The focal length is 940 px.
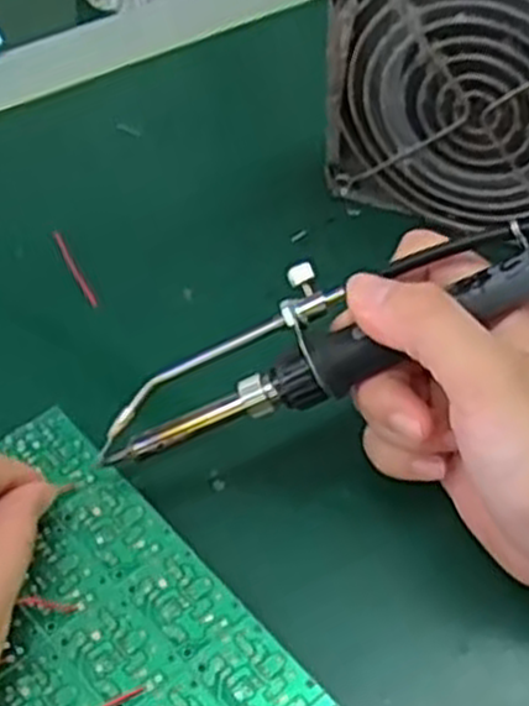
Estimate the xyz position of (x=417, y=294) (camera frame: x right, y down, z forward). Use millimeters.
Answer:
(44, -17, 275)

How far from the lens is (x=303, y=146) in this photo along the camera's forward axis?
1.430 feet

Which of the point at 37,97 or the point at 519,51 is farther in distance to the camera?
the point at 37,97

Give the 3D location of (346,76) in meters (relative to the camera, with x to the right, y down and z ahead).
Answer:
(0.032, -0.104, 0.369)

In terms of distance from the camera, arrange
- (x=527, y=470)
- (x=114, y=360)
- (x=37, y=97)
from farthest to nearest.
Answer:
(x=37, y=97) → (x=114, y=360) → (x=527, y=470)

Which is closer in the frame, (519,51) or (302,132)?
(519,51)

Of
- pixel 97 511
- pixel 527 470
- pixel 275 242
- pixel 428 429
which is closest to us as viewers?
pixel 527 470

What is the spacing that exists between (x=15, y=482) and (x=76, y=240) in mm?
147

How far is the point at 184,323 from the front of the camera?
14.81 inches

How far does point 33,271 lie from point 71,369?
0.061m

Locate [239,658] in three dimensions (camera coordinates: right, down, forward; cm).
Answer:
(-0.8, 9.3, 28.3)

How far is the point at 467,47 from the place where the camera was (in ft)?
1.120

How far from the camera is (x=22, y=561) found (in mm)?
282

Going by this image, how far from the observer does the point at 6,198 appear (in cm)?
42.5

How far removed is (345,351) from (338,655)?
0.098 metres

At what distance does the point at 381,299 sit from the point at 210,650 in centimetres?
11.8

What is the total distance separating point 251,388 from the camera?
0.298 m

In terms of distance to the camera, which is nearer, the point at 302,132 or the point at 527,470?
the point at 527,470

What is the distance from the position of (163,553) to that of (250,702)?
0.189 ft

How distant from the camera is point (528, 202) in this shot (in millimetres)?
376

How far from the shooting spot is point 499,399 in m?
0.260

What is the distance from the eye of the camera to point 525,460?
0.258 metres

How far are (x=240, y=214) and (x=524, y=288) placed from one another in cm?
17.2
